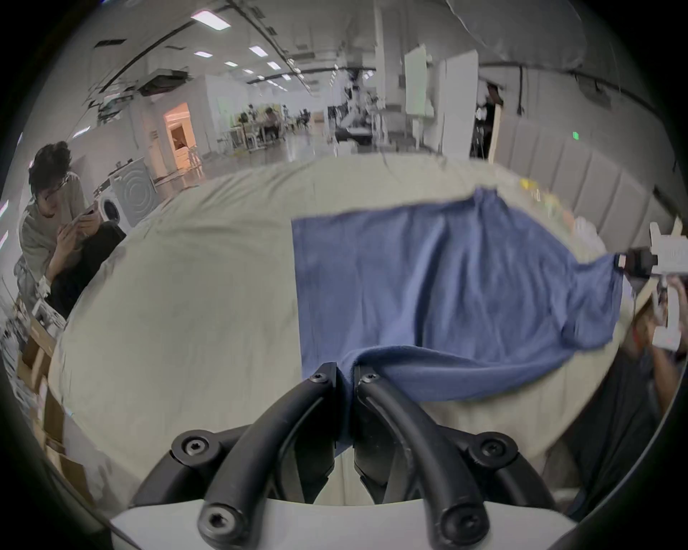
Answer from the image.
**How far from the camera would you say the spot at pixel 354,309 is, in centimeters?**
24.6 centimeters

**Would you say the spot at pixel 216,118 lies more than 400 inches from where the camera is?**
No

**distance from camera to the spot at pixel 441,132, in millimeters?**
2690 millimeters

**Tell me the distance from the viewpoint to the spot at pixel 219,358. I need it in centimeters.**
20.2 centimeters

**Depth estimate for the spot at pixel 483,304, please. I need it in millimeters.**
239 millimeters

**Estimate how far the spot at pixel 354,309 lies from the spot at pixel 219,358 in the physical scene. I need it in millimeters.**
178 millimeters

